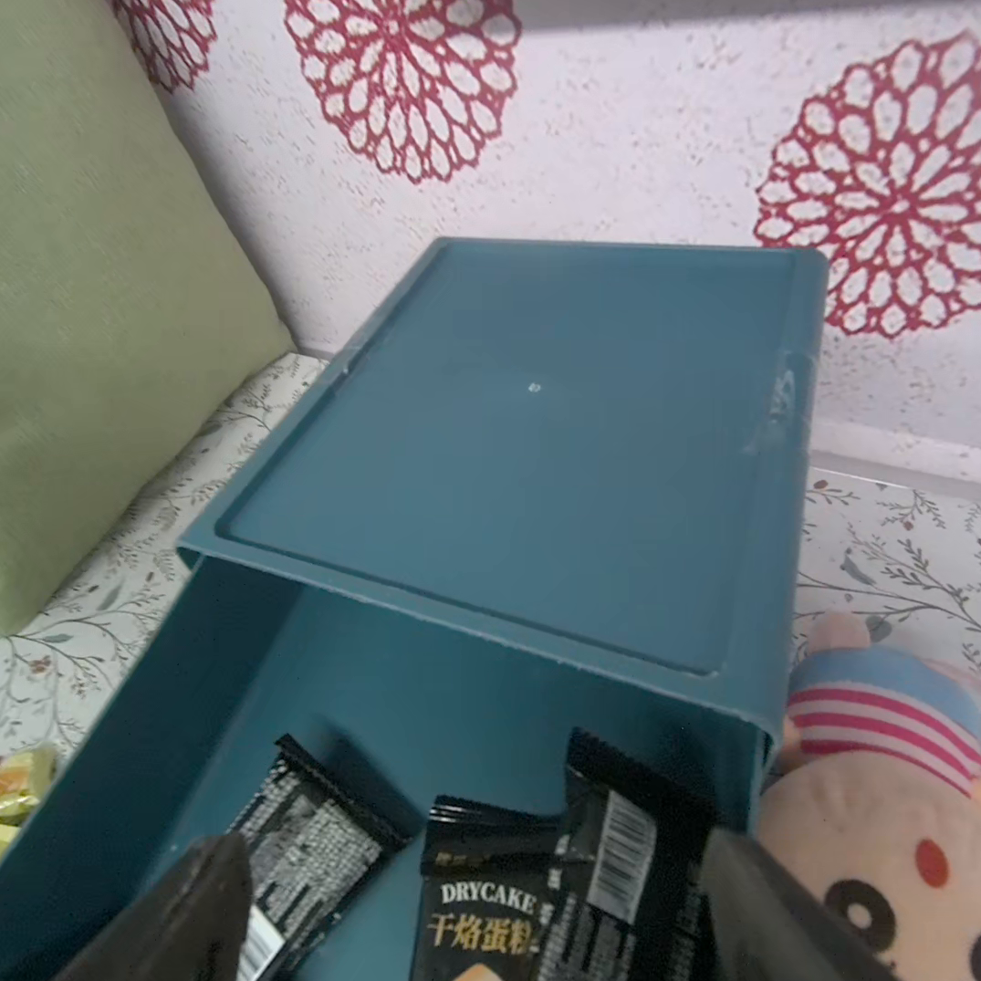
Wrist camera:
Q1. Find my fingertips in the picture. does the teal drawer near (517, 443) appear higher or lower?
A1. In the picture, the teal drawer near (517, 443) appears higher than the fingertips.

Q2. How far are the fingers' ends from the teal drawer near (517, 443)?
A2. The teal drawer near (517, 443) sits 14.8 centimetres from the gripper's fingertips.

